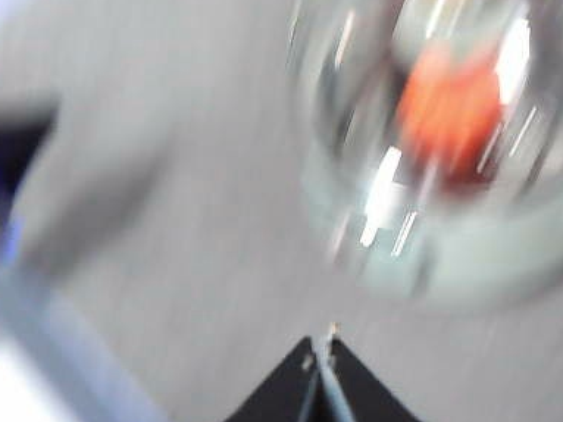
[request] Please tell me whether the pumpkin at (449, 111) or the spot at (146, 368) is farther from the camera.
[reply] spot at (146, 368)
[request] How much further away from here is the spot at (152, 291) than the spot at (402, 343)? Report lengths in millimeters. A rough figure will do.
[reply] 84
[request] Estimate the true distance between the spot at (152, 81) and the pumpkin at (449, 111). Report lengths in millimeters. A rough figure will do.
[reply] 366
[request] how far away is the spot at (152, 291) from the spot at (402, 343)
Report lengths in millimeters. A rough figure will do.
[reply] 227
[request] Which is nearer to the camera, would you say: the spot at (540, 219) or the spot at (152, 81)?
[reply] spot at (540, 219)
